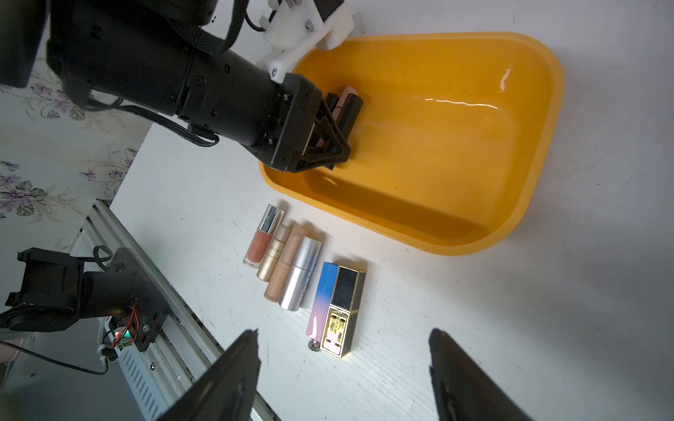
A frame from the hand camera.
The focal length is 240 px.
1. From the jaws, how far left or right is the storage box at (474, 152)?
Options: left by 126 millimeters | right by 126 millimeters
right by 126 millimeters
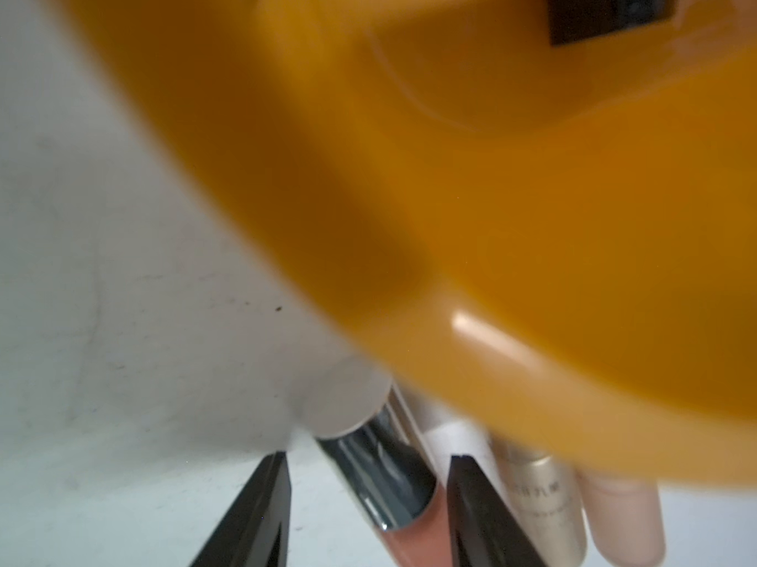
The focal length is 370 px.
2. From the jaws, how far left or right is the coral lipstick at (397, 489)?
Right by 3 millimeters
